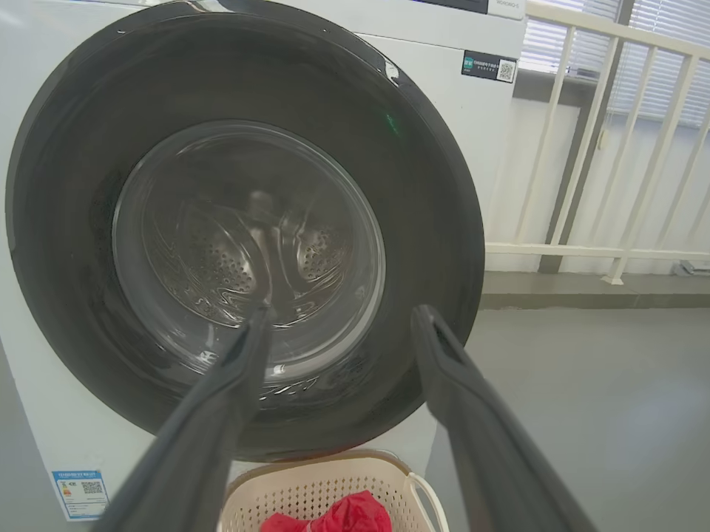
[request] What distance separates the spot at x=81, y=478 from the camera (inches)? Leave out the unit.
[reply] 18.9
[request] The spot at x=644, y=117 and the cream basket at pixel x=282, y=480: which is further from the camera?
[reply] spot at x=644, y=117
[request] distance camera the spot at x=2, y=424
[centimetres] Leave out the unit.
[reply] 68.7
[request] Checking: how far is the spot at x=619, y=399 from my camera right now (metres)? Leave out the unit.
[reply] 0.936
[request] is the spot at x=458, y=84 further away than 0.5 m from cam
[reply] no
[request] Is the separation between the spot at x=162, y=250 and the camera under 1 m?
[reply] yes
